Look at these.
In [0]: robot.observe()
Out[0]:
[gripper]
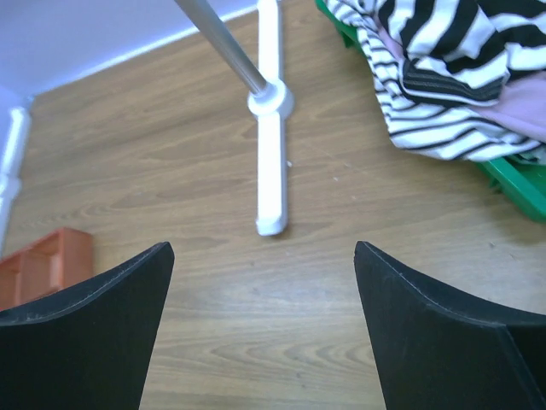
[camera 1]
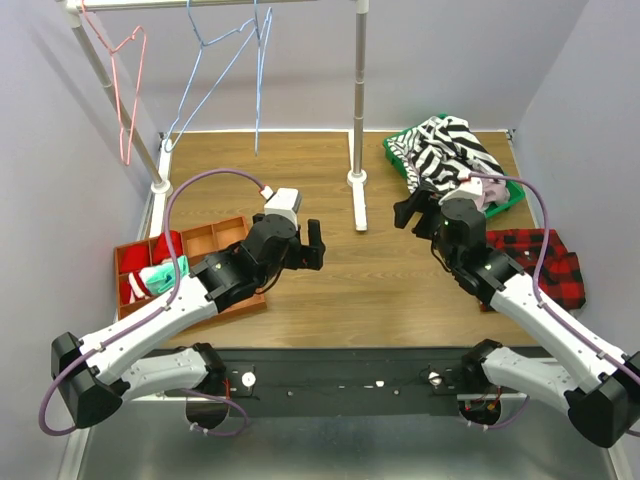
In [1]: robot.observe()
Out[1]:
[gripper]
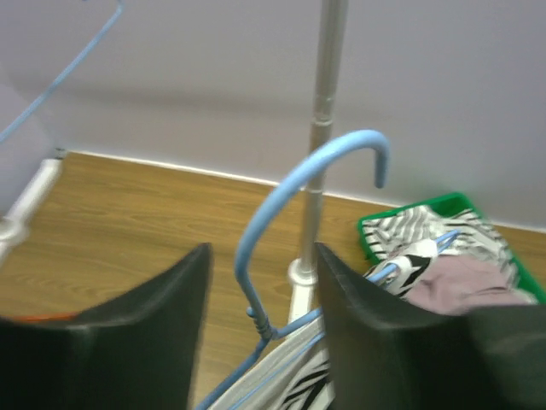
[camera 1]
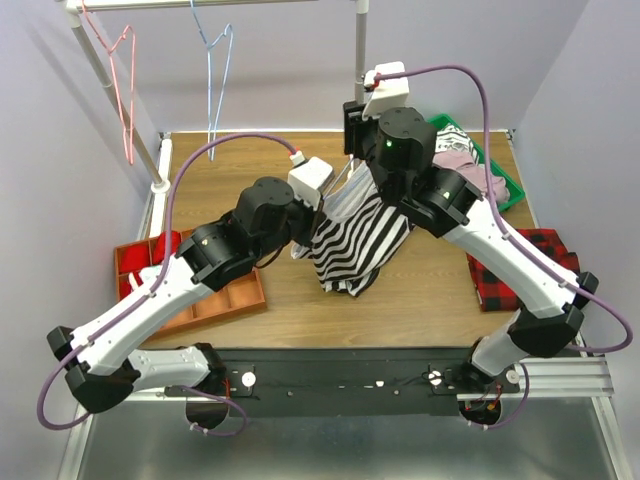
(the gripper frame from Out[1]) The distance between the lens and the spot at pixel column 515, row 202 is 67.3 cm.
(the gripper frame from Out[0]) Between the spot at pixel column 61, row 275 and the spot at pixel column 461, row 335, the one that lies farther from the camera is the spot at pixel column 61, row 275.
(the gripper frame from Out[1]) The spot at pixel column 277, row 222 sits 69.6 cm from the camera.
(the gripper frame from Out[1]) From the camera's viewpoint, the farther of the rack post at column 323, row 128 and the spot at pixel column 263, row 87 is the spot at pixel column 263, row 87.
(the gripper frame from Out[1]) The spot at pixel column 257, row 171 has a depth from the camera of 75.0 cm.
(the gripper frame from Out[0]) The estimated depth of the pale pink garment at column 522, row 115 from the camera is 28.6 cm.
